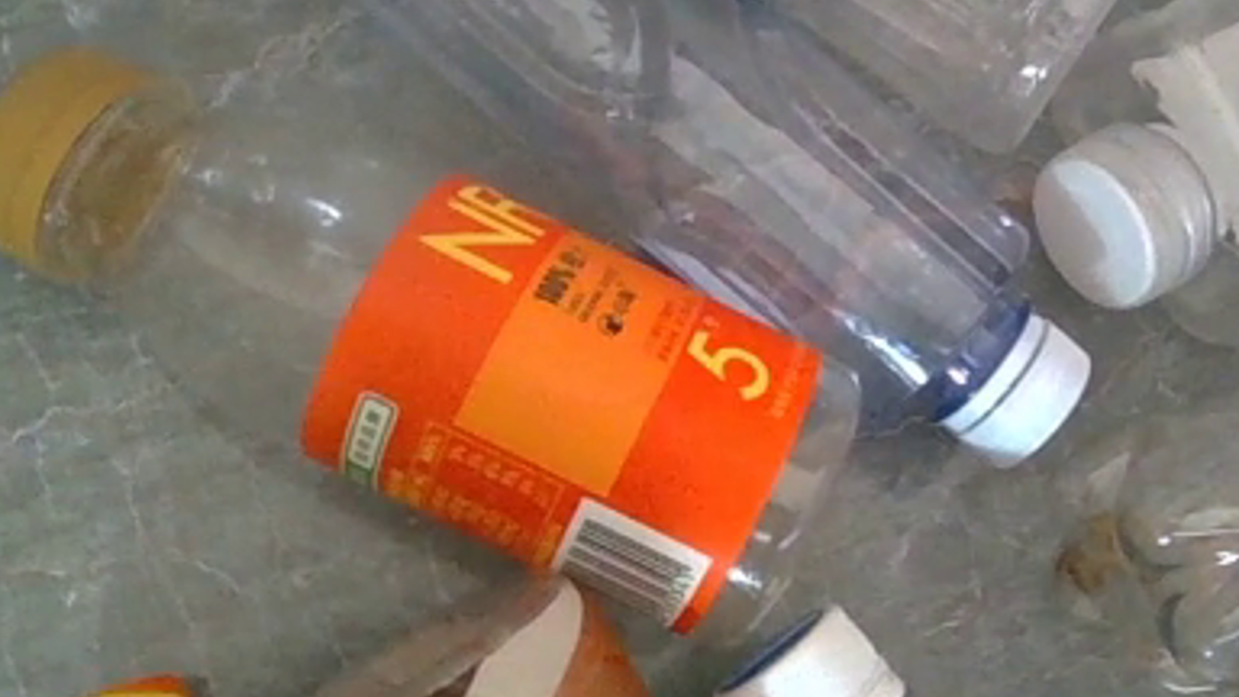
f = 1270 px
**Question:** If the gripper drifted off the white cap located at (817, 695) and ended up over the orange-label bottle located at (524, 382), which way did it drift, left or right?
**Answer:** Left.

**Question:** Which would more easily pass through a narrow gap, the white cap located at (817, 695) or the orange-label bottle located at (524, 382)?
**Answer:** The white cap.

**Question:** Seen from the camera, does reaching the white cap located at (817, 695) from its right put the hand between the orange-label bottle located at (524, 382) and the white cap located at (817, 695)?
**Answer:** No.

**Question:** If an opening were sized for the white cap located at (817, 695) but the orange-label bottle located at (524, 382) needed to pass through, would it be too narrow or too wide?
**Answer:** Too narrow.

